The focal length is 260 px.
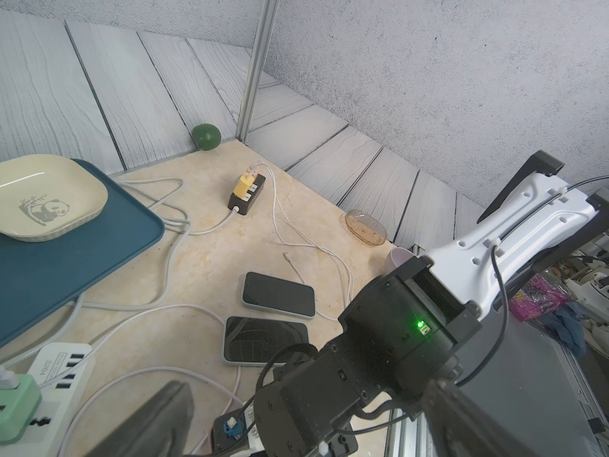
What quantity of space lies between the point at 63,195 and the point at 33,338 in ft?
0.693

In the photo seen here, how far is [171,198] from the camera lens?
21.62 inches

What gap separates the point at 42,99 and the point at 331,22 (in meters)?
0.644

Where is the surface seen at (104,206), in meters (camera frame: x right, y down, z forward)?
(-0.341, -0.034, 0.432)

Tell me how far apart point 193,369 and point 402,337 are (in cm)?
30.3

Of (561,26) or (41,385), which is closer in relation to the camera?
(41,385)

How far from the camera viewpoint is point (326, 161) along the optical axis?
845 mm

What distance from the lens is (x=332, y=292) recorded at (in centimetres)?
55.1

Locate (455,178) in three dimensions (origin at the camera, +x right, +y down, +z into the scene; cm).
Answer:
(43.4, -13.1, 75.0)

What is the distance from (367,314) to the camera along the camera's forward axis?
186mm

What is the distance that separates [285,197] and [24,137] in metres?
0.508

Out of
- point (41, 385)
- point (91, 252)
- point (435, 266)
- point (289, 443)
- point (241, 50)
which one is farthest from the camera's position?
point (241, 50)

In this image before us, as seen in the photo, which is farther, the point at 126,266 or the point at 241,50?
the point at 241,50

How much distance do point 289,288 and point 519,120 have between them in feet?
2.198

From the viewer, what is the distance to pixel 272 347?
40.6cm

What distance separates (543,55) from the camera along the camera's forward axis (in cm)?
57.7

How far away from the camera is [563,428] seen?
547 millimetres

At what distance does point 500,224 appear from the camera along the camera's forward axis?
213 millimetres

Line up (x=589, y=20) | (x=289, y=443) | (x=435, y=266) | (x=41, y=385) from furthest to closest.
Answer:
(x=589, y=20), (x=41, y=385), (x=435, y=266), (x=289, y=443)

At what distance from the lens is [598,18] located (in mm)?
528

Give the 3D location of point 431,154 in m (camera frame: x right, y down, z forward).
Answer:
(0.361, -0.194, 0.746)

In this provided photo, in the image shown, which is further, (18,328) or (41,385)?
(18,328)

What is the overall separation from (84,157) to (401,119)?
0.748 meters
